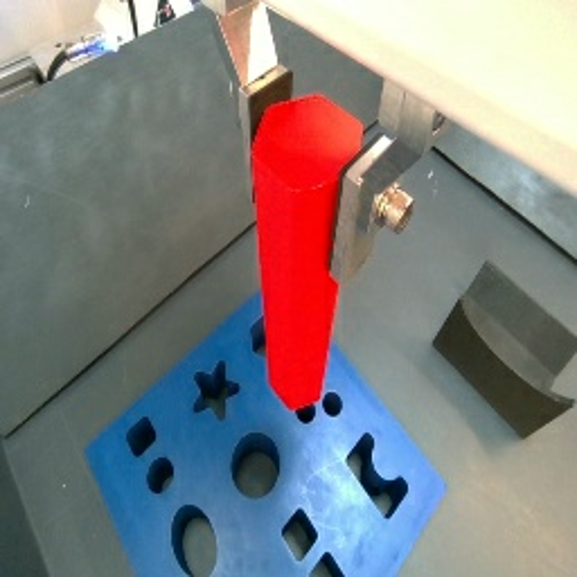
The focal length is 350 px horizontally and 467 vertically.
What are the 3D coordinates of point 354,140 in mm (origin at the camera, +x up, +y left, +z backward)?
(42, -27, -131)

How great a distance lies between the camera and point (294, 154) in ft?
0.425

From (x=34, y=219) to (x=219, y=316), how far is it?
0.205m

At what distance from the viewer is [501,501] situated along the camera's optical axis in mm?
350

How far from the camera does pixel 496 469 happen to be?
14.32 inches

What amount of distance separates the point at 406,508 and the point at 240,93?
283mm

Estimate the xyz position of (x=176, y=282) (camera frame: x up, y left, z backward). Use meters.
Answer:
(0.008, 0.130, -0.438)

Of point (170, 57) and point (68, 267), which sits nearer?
point (68, 267)

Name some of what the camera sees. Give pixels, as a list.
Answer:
- blue block (271, 463)

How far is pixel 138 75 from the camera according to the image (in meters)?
0.388

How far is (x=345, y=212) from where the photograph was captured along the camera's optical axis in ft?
0.410

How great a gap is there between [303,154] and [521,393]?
1.129ft

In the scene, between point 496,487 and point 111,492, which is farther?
point 496,487

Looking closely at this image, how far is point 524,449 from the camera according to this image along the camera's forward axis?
37.3 centimetres

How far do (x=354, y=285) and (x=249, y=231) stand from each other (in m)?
0.155

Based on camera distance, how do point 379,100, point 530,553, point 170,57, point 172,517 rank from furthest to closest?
1. point 379,100
2. point 170,57
3. point 530,553
4. point 172,517

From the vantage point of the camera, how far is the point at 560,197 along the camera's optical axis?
1.774 ft

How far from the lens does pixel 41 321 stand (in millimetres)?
362
